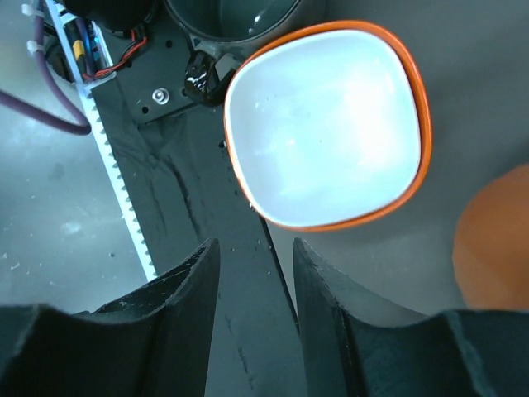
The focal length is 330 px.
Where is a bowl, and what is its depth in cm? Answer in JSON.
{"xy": [327, 124], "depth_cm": 20.2}
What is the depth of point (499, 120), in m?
0.222
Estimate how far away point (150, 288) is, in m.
0.089
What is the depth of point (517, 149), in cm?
22.3
